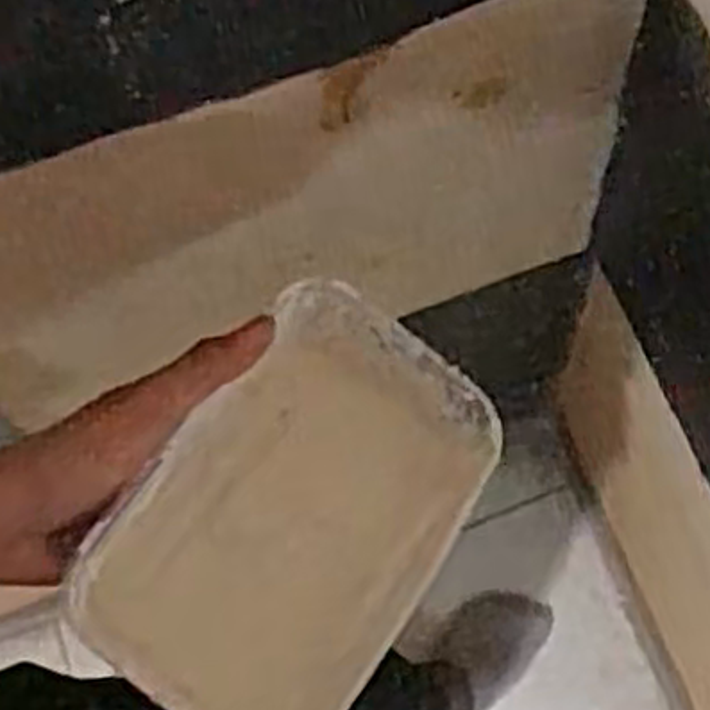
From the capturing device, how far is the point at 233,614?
1.705 ft

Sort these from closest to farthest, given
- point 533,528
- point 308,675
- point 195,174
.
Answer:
point 308,675
point 195,174
point 533,528

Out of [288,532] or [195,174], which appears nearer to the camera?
[288,532]

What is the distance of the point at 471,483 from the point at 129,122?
0.232 meters

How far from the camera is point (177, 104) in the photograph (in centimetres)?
58.6

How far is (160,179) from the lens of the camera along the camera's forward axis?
649mm

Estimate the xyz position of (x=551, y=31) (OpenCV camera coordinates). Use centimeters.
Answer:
(10.6, -17.5, 64.6)

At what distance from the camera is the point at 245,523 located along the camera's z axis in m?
0.536

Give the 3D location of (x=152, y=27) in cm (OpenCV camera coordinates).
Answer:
(-8.7, -14.1, 52.9)

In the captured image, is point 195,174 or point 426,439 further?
point 195,174

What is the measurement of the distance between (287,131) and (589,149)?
232mm

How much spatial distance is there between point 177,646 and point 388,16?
0.297m

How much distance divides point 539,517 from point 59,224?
2.741 ft

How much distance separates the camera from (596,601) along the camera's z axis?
1354 millimetres

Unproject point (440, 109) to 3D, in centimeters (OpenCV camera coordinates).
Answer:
(4.8, -13.8, 68.3)

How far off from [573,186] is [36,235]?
36.1 cm

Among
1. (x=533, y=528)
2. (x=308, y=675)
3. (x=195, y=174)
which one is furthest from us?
(x=533, y=528)

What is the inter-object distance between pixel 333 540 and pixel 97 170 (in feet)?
0.736

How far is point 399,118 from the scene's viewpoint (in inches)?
26.73

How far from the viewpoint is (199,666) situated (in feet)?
1.672

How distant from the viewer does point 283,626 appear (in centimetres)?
51.8

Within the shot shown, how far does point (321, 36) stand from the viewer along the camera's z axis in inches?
22.71
